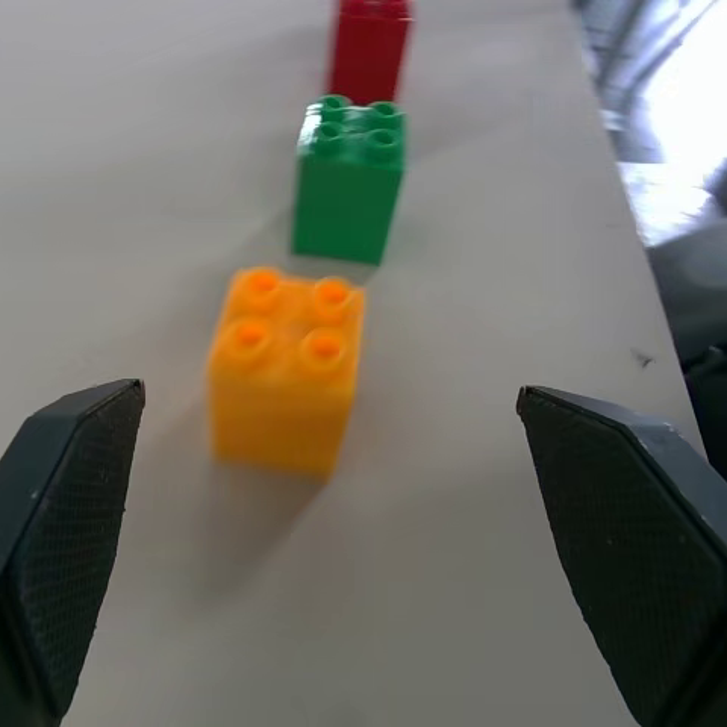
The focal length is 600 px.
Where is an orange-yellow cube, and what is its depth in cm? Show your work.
Pixel: (285, 352)
Opposite edges: (209, 358), (355, 381)
Size in pixels = sqrt((355 - 209)**2 + (381 - 358)**2) = 148 px
Physical size ~ 3.2 cm
Depth = focal length * physical size / size in pixels = 600 * 3.2 / 148 = 13.0 cm
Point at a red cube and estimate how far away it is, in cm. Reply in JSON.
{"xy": [373, 26], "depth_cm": 23.4}
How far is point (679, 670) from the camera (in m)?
0.063
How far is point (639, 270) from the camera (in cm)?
22.7
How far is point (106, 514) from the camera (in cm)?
8.0
